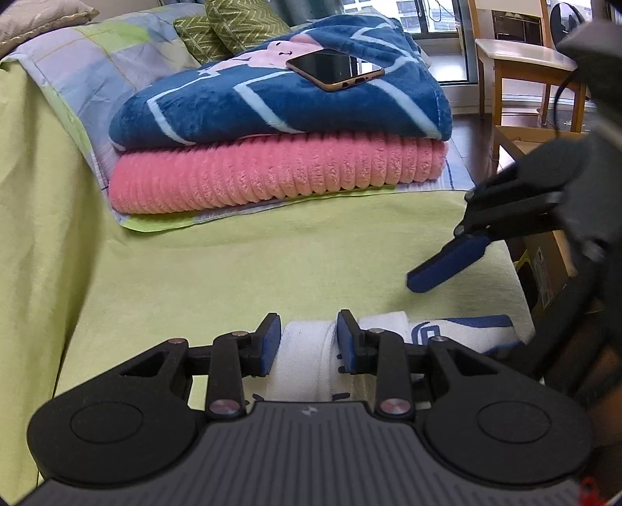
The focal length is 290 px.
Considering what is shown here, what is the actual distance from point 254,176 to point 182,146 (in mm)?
139

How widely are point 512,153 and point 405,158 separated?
1.494 ft

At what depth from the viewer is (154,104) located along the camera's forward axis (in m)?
0.340

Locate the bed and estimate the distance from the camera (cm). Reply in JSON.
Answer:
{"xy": [271, 265], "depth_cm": 31.7}

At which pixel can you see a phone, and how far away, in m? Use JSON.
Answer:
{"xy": [335, 69], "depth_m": 0.298}

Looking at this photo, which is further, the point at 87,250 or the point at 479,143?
the point at 479,143

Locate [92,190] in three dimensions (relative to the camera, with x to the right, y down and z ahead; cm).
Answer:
(-37.6, -11.1, 38.3)

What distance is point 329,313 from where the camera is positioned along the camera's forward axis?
249 mm

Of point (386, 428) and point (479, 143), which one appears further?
point (479, 143)

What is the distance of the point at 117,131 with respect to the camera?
36.2 cm

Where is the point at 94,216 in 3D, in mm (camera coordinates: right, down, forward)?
(-380, -67, 399)

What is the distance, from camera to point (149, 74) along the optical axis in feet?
1.485

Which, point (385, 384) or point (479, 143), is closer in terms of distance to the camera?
point (385, 384)

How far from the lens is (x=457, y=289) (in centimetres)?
23.6

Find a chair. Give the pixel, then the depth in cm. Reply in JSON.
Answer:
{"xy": [521, 70], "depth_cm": 59.8}

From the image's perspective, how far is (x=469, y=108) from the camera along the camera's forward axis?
1.239 metres

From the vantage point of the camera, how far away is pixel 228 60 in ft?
1.341

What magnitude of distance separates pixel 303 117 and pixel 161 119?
0.209 metres

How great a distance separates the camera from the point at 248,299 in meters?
0.287

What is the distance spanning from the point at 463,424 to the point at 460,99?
162.6 cm

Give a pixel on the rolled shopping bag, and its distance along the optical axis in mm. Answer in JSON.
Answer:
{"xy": [306, 357], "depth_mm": 127}
